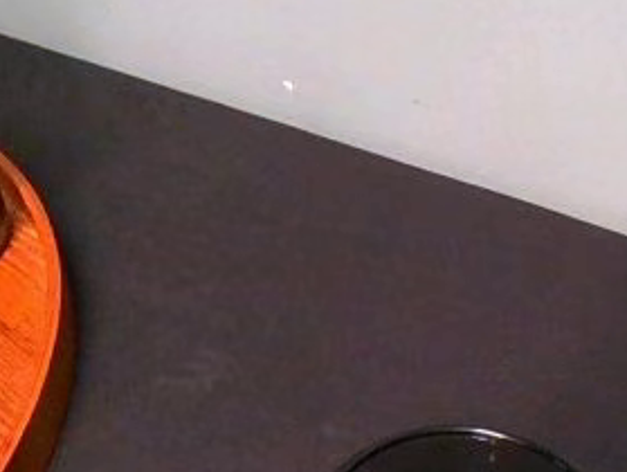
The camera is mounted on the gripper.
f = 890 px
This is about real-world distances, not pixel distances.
- straight-line distance pixel (203, 398) to pixel (230, 144): 14.7 cm
- nearer item, pixel (515, 198) vs pixel (203, 398): pixel (203, 398)
- distance camera to pixel (616, 88): 31.9 cm
